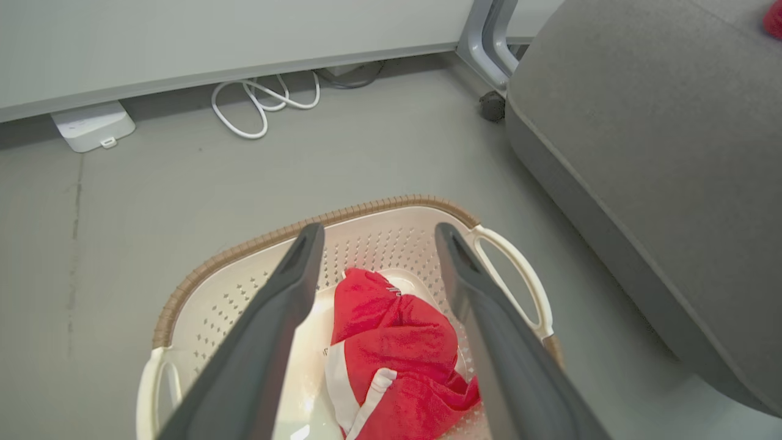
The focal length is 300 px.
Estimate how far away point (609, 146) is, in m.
0.36
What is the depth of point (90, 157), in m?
0.43
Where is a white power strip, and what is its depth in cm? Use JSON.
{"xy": [92, 124], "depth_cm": 42.8}
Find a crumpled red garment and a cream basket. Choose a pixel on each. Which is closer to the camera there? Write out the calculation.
Crumpled red garment: at (396, 354), depth ≈ 29.0 cm
Cream basket: at (208, 269), depth ≈ 23.3 cm
Comparison: 23.3 < 29.0
Answer: cream basket
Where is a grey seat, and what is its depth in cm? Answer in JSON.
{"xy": [641, 134], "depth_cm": 33.2}
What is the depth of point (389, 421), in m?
0.28
